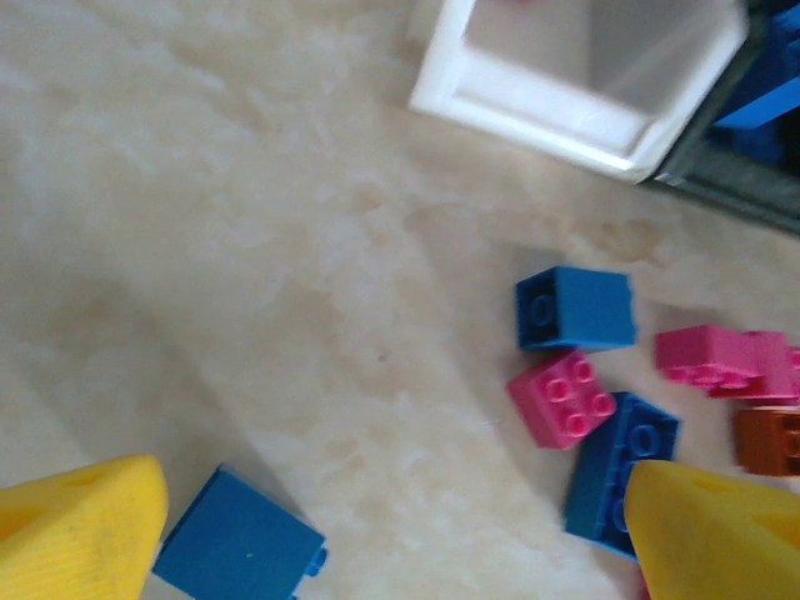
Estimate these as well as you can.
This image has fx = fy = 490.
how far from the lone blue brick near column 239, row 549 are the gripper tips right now 7.5 cm
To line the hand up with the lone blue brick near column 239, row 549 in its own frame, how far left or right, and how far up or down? left by 4.5 cm, then down by 5.4 cm
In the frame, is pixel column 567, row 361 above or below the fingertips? above
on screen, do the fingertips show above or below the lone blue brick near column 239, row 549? above
